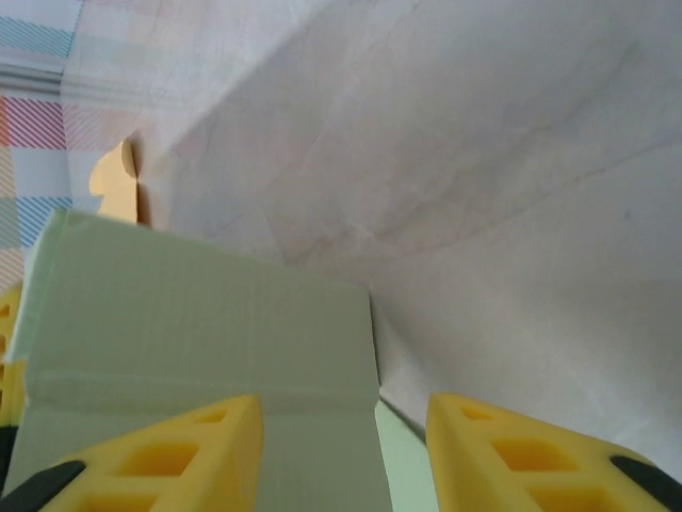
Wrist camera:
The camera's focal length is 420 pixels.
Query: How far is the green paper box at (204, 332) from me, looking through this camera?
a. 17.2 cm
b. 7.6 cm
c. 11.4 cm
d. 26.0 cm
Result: c
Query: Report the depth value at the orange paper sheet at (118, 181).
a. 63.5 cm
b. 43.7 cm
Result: b
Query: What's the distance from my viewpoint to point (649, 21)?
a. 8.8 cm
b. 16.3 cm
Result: a
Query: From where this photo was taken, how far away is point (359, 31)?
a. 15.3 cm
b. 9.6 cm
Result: a
